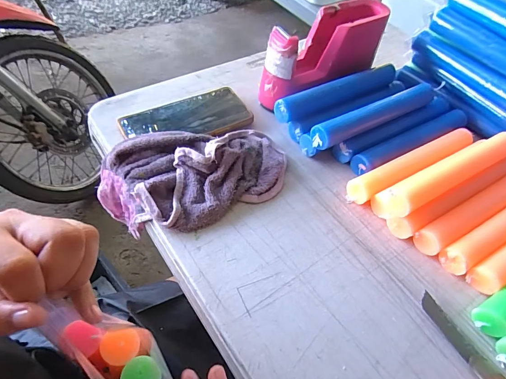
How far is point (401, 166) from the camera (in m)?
0.40
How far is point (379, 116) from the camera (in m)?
0.41
